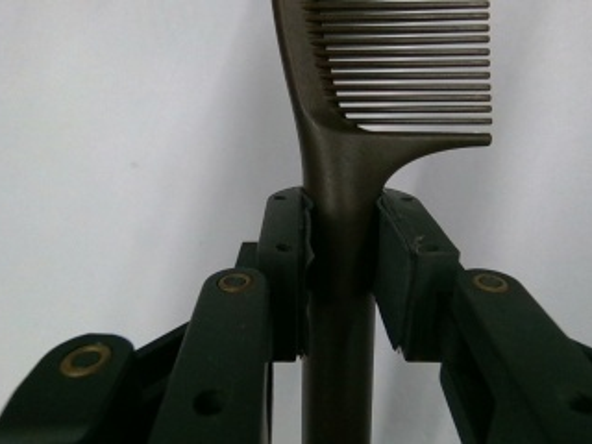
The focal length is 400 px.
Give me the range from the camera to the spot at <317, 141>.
9.0 cm

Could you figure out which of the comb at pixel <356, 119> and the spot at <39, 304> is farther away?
the spot at <39, 304>

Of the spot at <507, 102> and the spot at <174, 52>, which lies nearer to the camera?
the spot at <507, 102>

